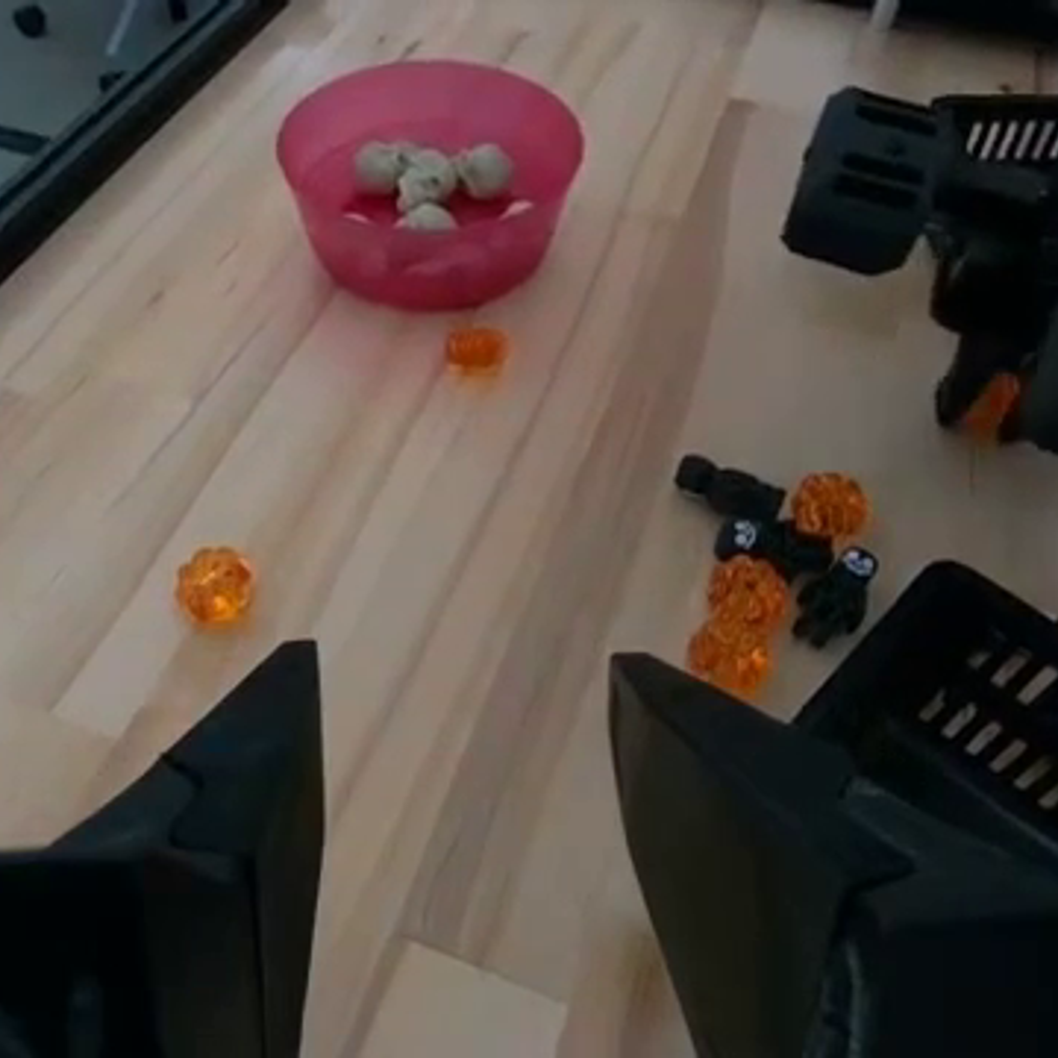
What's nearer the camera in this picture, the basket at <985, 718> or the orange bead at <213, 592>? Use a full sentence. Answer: Of the basket at <985, 718> and the orange bead at <213, 592>, the one in front from the camera's view is the basket.
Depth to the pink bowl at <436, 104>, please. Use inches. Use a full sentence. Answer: The pink bowl at <436, 104> lies at roughly 15.9 in from the camera.
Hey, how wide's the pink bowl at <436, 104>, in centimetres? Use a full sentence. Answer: A grasp on the pink bowl at <436, 104> requires a jaw opening of about 10.9 cm.
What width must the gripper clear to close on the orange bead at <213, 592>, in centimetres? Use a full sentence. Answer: Edge to edge, the orange bead at <213, 592> spans 2.2 cm.
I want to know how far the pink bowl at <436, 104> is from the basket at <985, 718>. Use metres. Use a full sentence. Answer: A straight line from the pink bowl at <436, 104> to the basket at <985, 718> would be 0.314 m long.
